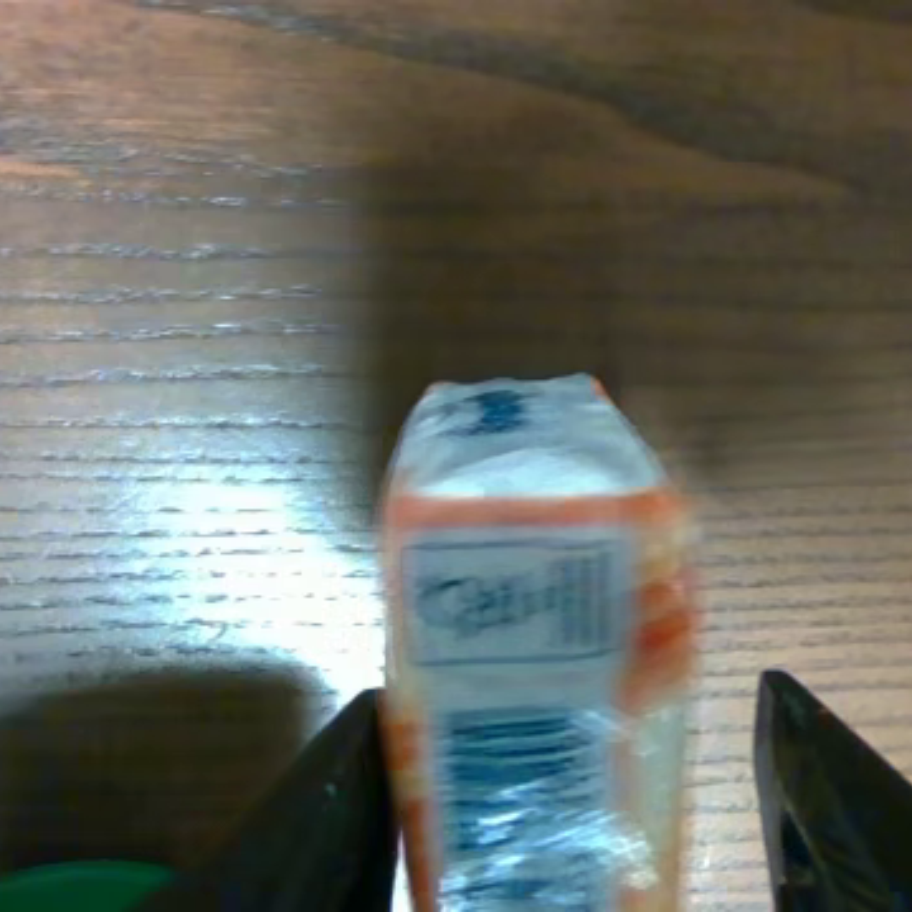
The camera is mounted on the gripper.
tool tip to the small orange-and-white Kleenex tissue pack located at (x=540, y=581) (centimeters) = 3
